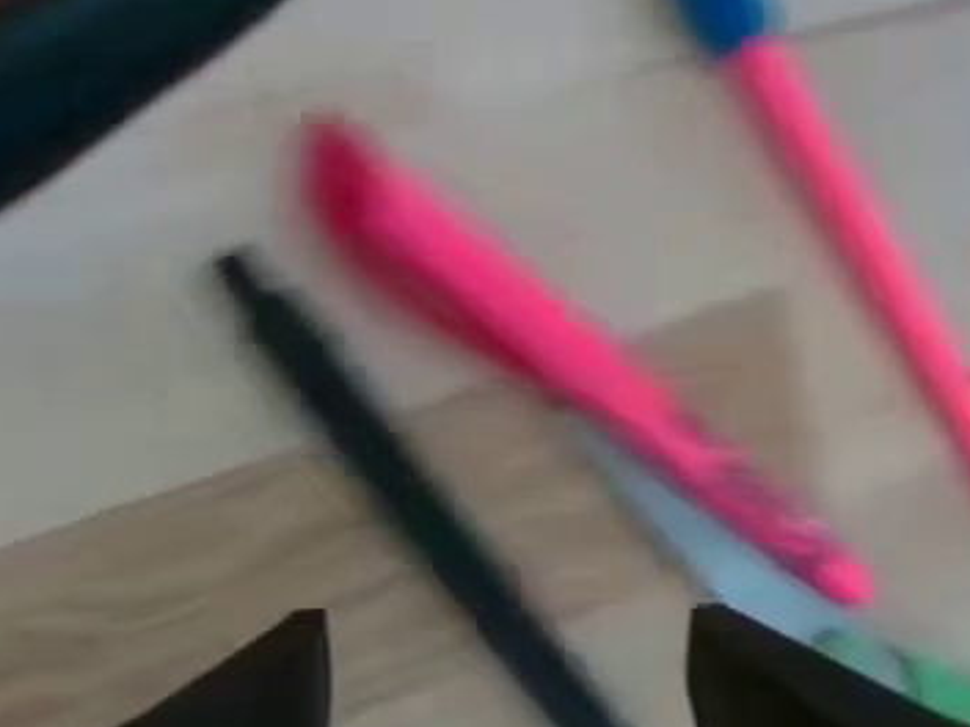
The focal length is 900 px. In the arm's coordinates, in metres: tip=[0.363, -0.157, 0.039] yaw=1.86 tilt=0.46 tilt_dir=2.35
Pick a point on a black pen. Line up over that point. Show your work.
Black pen: at (461, 587)
Going straight down, the gripper lands at: (394, 577)
Gap right in the image ≈ 0.011 m
Gap up in the image ≈ -0.002 m
Image right, in the arm's axes = (cos(yaw), sin(yaw)) = (cos(1.86), sin(1.86)) = (-0.285, 0.958)
Image up, in the arm's axes = (-sin(yaw), cos(yaw)) = (-0.958, -0.285)
Move = gap right × image right + gap up × image up = 0.011 × (-0.285, 0.958) + (-0.002) × (-0.958, -0.285) = (-0.001, 0.011) m
New position = tip + move = (0.363, -0.157) + (-0.001, 0.011) = (0.362, -0.146) m
Length of the move = √((-0.001)² + 0.011²) = 0.011 m
Lined up before moving (within 0.02 m)? 0.011 < 0.02, so yes
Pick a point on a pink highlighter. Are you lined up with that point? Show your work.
Pink highlighter: at (558, 351)
Going straight down, the gripper lands at: (394, 577)
Gap right in the image ≈ 0.027 m
Gap up in the image ≈ 0.038 m
Image right, in the arm's axes = (cos(yaw), sin(yaw)) = (cos(1.86), sin(1.86)) = (-0.285, 0.958)
Image up, in the arm's axes = (-sin(yaw), cos(yaw)) = (-0.958, -0.285)
Move = gap right × image right + gap up × image up = 0.027 × (-0.285, 0.958) + 0.038 × (-0.958, -0.285) = (-0.044, 0.015) m
New position = tip + move = (0.363, -0.157) + (-0.044, 0.015) = (0.319, -0.142) m
Length of the move = √((-0.044)² + 0.015²) = 0.046 m
Lined up (within 0.02 m)? 0.046 ≥ 0.02, so no
